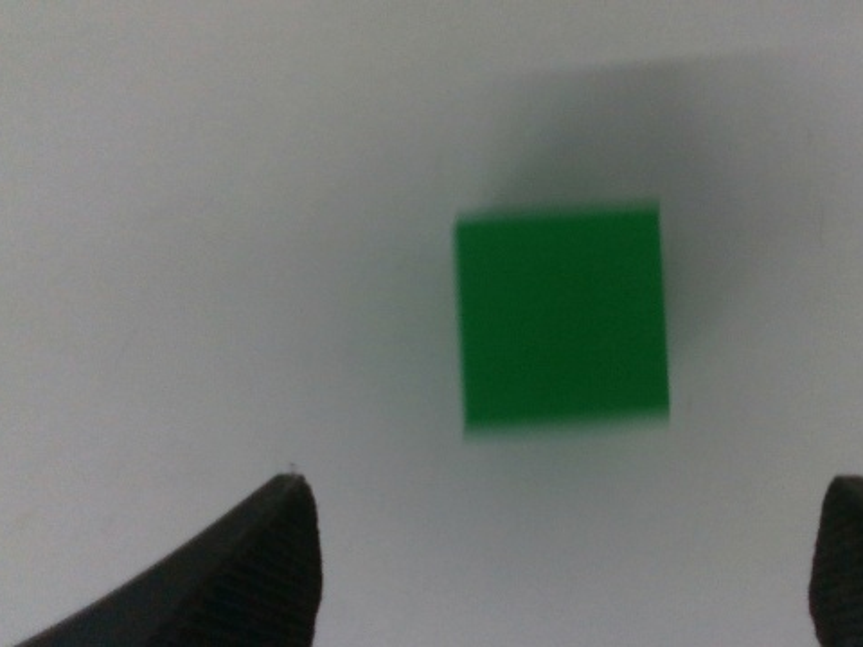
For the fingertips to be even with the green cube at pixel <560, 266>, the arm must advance 0.077 m.
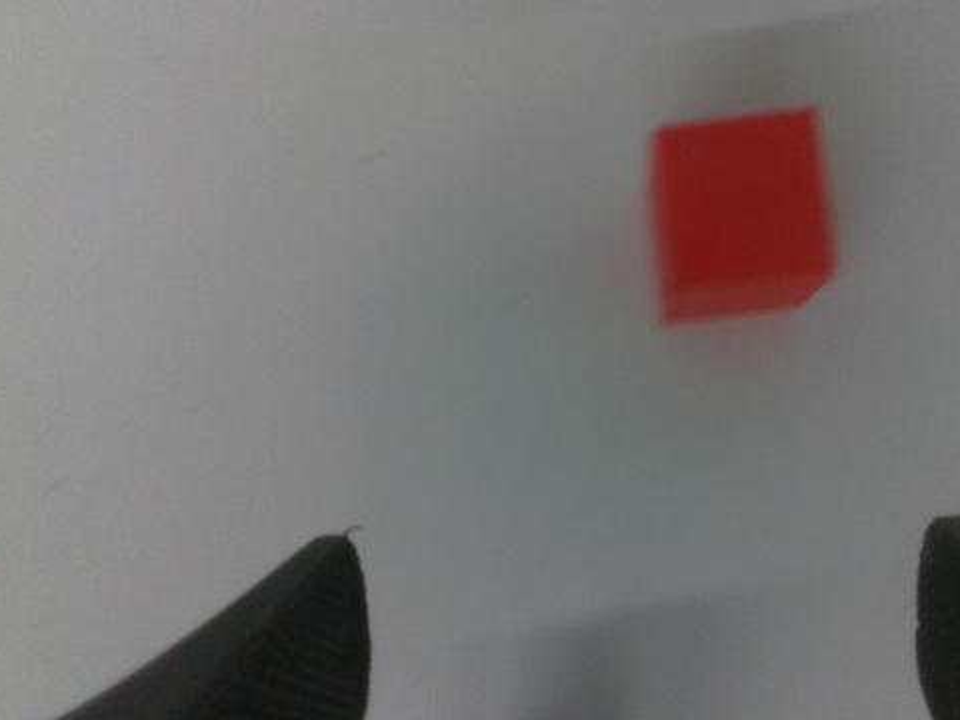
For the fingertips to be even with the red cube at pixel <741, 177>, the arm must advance 0.163 m.
